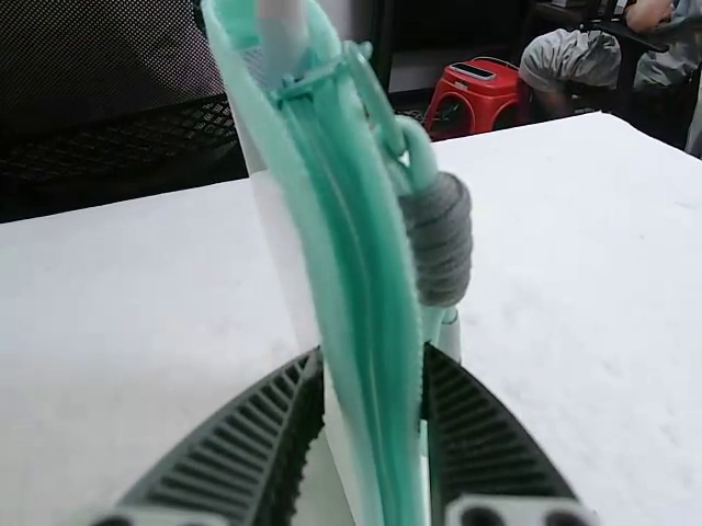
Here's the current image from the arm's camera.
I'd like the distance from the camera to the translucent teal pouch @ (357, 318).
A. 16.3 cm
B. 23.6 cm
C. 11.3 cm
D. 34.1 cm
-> C
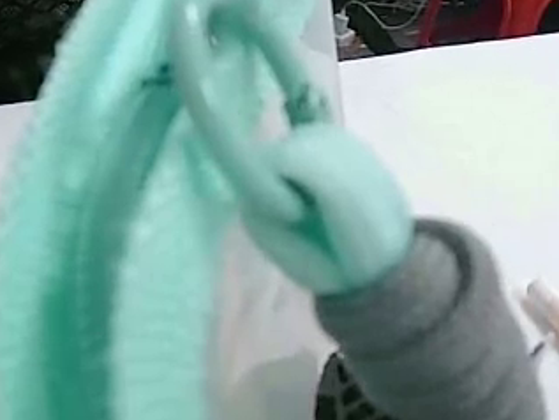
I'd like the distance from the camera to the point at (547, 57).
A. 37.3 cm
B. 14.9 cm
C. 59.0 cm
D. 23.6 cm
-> C
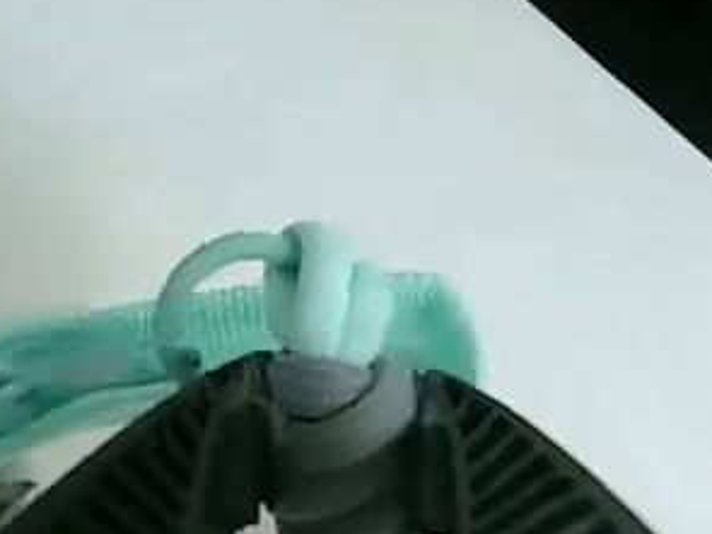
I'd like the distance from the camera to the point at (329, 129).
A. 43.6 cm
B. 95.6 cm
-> A
